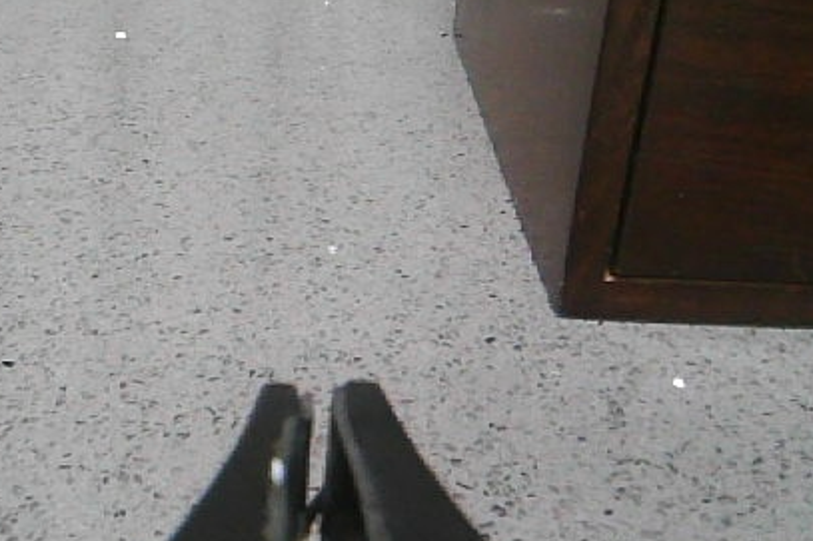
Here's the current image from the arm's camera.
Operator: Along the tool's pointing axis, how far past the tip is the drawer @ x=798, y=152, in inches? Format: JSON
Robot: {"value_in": 5.4}
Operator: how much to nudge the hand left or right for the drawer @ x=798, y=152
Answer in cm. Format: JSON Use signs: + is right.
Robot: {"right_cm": 12.2}
